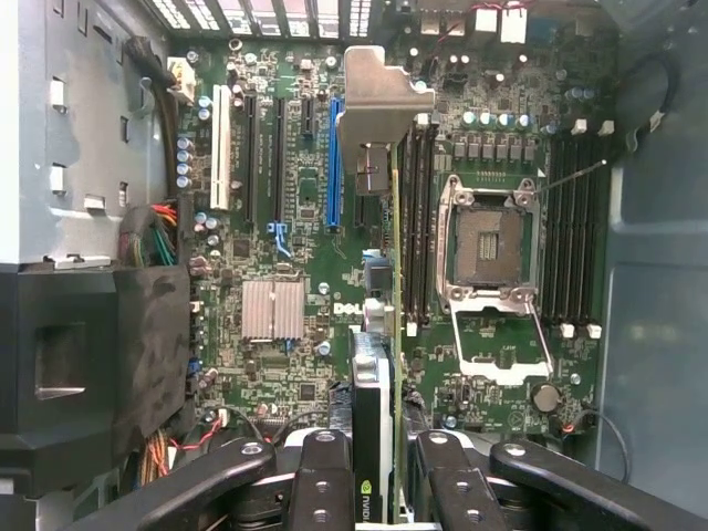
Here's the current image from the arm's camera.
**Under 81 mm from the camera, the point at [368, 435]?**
No

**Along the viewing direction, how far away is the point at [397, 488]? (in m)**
That's 0.125 m.

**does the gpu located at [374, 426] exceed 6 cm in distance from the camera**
Yes

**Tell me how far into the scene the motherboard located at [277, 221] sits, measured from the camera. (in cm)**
31.2 cm, roughly.

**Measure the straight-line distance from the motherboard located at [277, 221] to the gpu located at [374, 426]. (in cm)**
Around 21.3 cm, point to point.

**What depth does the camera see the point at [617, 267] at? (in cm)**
I'd say 31.6 cm.

